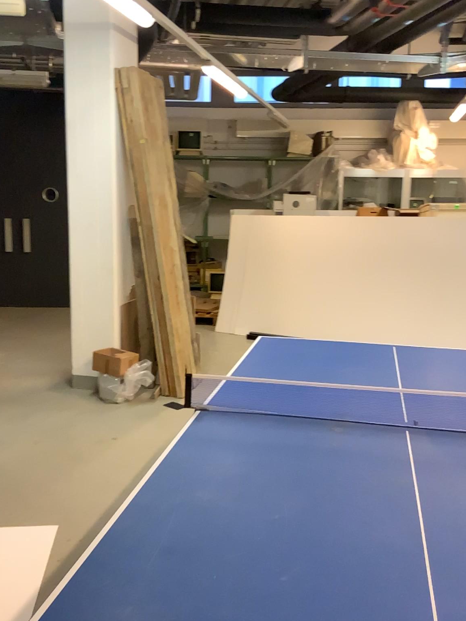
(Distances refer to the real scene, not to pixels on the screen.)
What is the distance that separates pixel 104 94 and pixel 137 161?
54cm

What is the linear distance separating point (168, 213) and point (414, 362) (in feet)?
7.82

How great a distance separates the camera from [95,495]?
3.38 meters

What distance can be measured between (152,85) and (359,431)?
140 inches

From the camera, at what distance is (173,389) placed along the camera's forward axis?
4939 mm

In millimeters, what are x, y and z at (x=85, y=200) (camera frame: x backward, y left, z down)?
(-4875, 1115, -829)

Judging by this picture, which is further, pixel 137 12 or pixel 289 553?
pixel 137 12

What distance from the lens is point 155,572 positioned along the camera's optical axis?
140cm

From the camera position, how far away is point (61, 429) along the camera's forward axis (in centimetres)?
431

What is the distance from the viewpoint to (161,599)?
1.30 meters

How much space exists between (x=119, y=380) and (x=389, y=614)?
382cm

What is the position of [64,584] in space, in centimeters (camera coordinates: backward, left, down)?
(-138, 36, 58)

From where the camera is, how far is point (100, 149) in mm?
4800

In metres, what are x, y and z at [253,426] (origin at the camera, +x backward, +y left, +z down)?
(-2.26, -0.07, 0.40)

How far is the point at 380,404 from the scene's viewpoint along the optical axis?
7.57 ft

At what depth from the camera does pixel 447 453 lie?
2.03 metres

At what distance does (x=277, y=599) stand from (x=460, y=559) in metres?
0.45

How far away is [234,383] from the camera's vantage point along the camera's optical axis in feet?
8.65

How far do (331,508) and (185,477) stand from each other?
426 millimetres
